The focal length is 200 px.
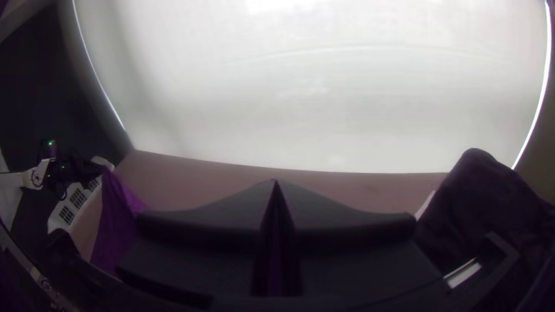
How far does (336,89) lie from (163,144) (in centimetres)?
79.2

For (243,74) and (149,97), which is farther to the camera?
(149,97)

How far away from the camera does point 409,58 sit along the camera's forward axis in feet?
1.036

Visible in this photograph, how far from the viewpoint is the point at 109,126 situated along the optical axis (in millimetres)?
998

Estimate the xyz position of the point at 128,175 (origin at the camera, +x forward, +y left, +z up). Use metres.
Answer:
(0.552, 0.539, -0.156)

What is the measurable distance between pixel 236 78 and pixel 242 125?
0.147 m

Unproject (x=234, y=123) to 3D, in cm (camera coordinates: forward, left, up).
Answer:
(57.7, 12.9, 2.7)

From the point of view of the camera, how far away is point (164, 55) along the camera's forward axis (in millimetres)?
507

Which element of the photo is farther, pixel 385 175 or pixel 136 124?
pixel 136 124

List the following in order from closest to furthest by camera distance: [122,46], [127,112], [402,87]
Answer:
[402,87] → [122,46] → [127,112]

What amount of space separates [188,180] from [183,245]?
1.618 ft

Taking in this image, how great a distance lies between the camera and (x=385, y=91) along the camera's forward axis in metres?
0.378

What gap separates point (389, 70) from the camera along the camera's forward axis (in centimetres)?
35.0

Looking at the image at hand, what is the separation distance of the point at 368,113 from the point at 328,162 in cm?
19.0

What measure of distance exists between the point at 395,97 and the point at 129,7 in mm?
830

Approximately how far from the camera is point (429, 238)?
0.373ft

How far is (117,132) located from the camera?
1000mm

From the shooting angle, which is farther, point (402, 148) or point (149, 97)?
point (149, 97)

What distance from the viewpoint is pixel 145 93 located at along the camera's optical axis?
0.645 meters

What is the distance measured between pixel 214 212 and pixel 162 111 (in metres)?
0.762

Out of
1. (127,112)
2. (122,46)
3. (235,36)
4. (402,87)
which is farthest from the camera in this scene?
(127,112)

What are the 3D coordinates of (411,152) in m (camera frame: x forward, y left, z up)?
(0.431, -0.346, -0.053)

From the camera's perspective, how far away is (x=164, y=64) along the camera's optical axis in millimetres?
527
